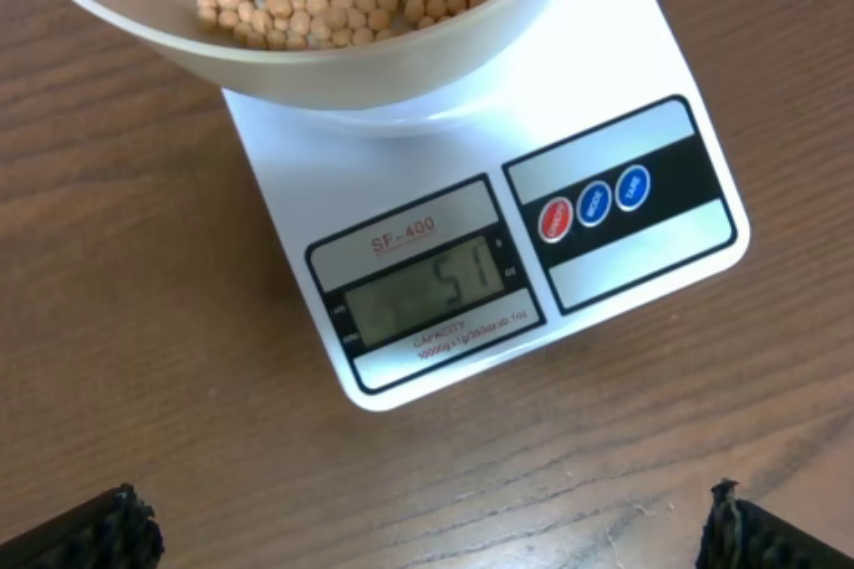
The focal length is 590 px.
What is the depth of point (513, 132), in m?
0.198
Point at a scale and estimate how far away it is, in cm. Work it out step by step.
Location: (497, 208)
Edge pixels: (289, 258), (698, 94)
Span in the image = √((698 - 289)² + (258 - 94)²) = 441 px
Real span ≈ 15.0 cm
Depth = focal length · real span / span in the image = 590 · 15.0 / 441 = 20.1 cm
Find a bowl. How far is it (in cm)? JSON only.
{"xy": [381, 73], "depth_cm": 13.1}
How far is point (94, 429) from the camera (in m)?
0.217
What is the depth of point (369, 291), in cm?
19.9
